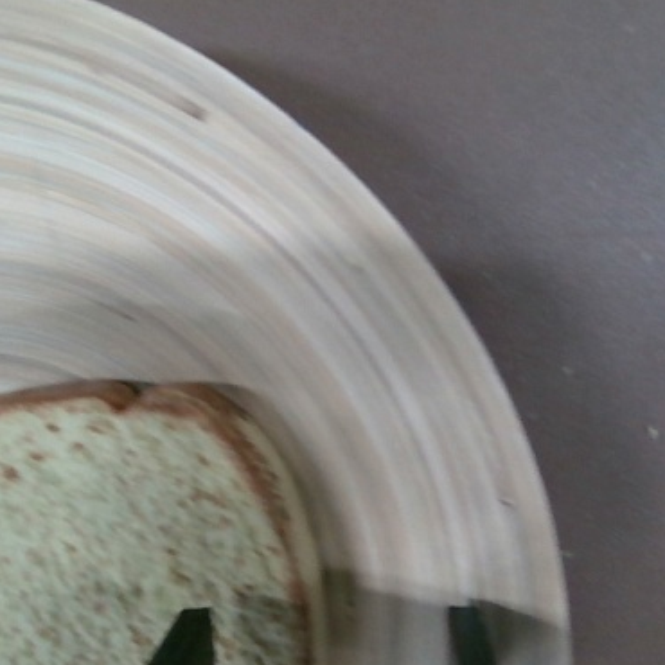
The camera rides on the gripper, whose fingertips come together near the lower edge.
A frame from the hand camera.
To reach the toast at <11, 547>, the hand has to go left.
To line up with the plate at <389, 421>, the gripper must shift right.
